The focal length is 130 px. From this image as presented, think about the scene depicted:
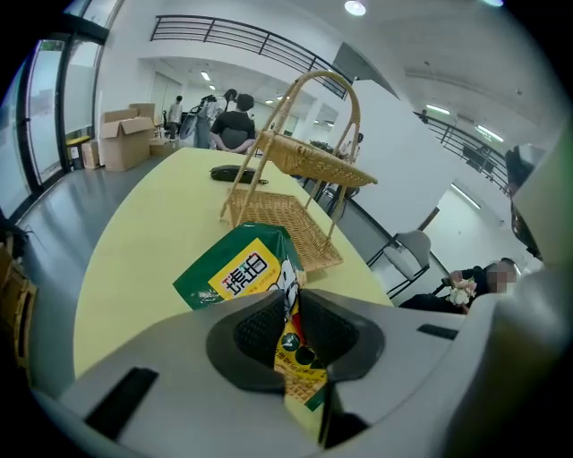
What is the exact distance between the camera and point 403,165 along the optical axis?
2.312 metres

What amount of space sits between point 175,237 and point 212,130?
1788mm

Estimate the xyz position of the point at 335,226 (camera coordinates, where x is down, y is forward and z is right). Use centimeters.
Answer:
(0.0, 50.6, 18.1)

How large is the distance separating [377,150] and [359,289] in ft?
12.391

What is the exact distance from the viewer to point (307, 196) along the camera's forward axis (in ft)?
2.106

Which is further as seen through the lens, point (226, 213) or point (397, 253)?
point (397, 253)

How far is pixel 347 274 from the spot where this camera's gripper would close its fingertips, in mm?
281

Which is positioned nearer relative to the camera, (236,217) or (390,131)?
(236,217)

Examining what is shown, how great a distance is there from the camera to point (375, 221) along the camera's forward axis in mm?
2958

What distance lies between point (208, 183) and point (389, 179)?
3535mm

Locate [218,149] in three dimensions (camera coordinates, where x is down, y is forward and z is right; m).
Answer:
(-1.043, 1.575, -0.936)

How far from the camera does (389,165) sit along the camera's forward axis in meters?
2.559

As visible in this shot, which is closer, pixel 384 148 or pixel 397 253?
pixel 397 253

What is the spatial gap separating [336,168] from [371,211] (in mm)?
3524

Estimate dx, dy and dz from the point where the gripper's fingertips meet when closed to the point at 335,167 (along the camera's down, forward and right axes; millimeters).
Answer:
(-121, 34, 46)

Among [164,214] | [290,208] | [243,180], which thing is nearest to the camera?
[164,214]

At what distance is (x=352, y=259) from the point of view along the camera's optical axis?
39.1cm

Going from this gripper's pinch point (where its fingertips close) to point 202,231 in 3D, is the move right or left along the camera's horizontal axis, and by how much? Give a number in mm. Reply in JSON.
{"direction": "left", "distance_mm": 196}

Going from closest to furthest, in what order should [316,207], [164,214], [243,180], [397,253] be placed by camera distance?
[164,214]
[243,180]
[316,207]
[397,253]

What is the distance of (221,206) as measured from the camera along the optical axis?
0.357 metres

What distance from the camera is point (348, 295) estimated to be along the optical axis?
0.920ft

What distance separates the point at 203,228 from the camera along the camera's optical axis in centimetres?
27.6

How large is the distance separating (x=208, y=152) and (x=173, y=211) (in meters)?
0.592

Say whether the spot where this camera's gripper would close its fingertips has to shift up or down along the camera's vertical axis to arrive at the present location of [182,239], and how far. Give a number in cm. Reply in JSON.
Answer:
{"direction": "up", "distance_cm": 2.8}

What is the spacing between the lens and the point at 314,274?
0.969ft

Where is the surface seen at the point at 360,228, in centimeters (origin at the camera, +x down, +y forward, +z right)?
(3.9, 263.3, 150.4)

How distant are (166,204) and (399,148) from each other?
3.892 meters
